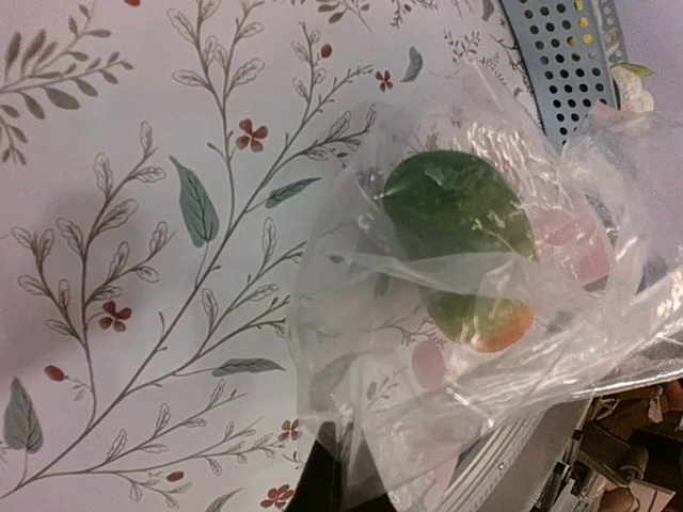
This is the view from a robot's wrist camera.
What's the 3D distance the spot at pixel (109, 198) to the spot at pixel (35, 342)? Use meters. Number only. 0.06
quick q: the spot at pixel (78, 112) farther from cam than the spot at pixel (347, 498)? Answer yes or no. Yes
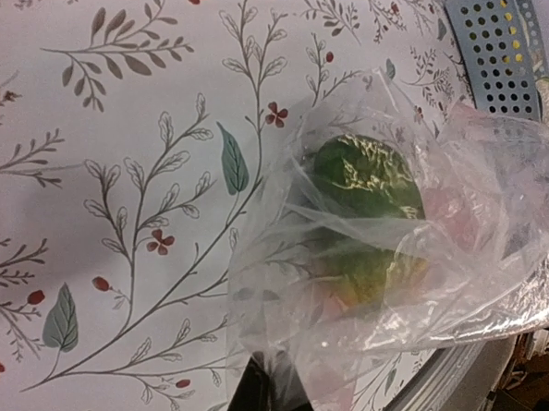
What's the 3D distance the spot at pixel (31, 349) to the spot at pixel (210, 321)? Use meters. Number only. 0.09
quick q: the spot at pixel (210, 321) farther from cam than the spot at pixel (460, 62)? Answer yes or no. No
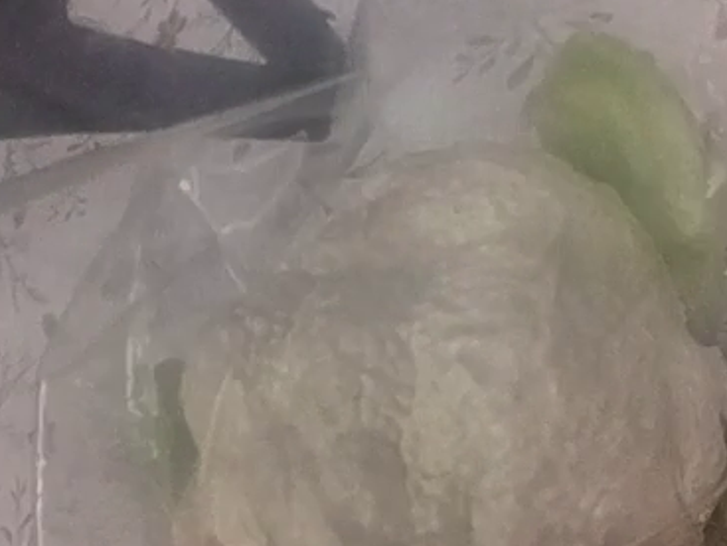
What's the 3D distance the spot at pixel (129, 97) to the spot at pixel (257, 452)? Use meters. Number only. 0.06
quick q: the spot at pixel (392, 378) farther from cam than the spot at pixel (550, 42)? Answer yes or no. No
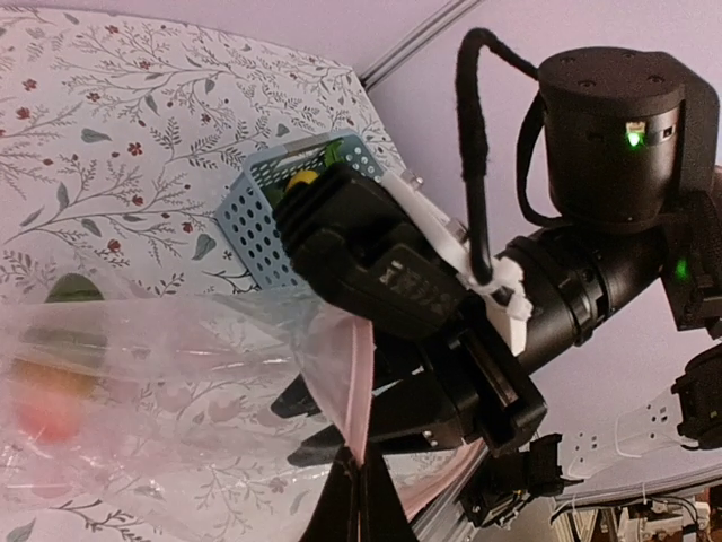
What's the 3D distance the spot at pixel (237, 519) to the spot at pixel (269, 99)? Use meters. Number only. 0.51
quick q: the spot at pixel (237, 519) farther from cam than the spot at pixel (367, 60)? Answer yes or no. No
